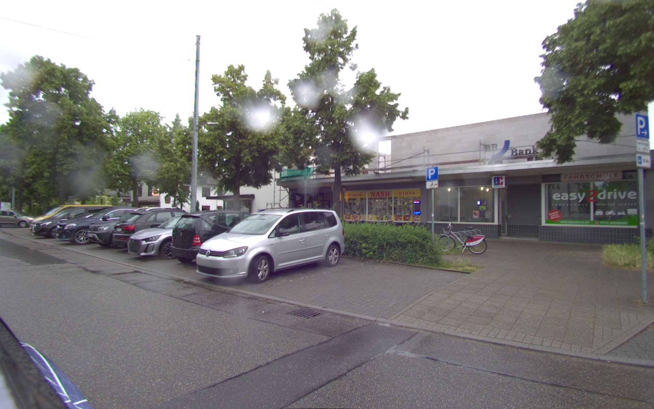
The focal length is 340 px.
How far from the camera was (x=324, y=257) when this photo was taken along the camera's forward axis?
364 inches

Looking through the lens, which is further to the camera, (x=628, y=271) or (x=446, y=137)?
(x=446, y=137)

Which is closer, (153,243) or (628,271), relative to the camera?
(628,271)

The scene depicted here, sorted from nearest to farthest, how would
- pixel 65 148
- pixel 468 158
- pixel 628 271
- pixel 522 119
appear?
pixel 628 271 → pixel 522 119 → pixel 468 158 → pixel 65 148

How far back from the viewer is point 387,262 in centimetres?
1023

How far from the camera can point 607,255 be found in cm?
1167

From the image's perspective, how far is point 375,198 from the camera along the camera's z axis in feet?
77.1

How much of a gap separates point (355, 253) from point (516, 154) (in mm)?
10537

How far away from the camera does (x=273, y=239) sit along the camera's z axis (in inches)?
309

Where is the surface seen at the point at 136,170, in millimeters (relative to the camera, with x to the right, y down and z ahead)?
(-19154, -3274, 34999)

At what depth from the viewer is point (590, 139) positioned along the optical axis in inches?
592

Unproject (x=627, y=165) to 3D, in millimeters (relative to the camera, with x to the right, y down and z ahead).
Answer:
(13018, -1552, 14482)

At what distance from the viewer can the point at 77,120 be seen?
1215 inches

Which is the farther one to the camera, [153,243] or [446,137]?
[446,137]

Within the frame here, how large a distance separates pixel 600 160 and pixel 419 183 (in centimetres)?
891

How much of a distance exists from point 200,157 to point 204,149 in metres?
0.76

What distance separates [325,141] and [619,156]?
41.2 feet

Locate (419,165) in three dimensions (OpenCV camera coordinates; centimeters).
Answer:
(573, -216, 2004)

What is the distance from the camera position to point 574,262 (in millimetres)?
10304

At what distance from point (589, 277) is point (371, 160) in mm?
9691

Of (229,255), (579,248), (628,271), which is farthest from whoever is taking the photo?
(579,248)

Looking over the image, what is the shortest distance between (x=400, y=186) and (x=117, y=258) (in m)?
16.3

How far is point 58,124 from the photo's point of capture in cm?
2798
